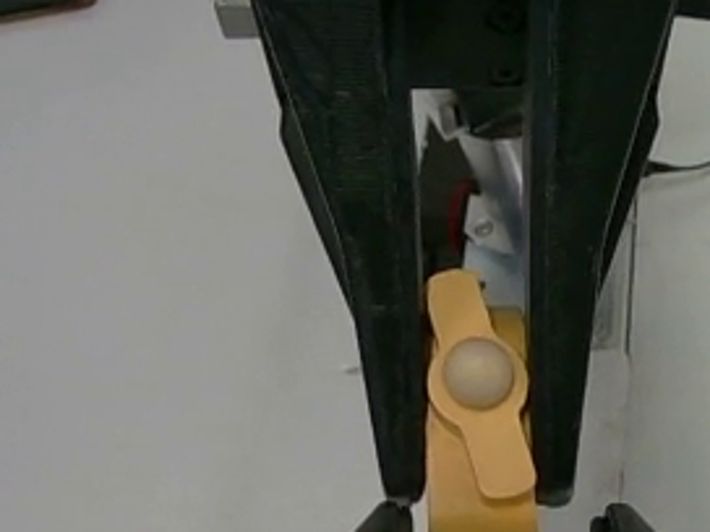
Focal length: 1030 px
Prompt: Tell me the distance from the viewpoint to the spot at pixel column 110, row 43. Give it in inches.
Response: 30.7 in.

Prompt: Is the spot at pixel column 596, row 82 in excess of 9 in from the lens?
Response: No.

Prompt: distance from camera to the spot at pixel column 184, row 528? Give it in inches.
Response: 19.8 in.

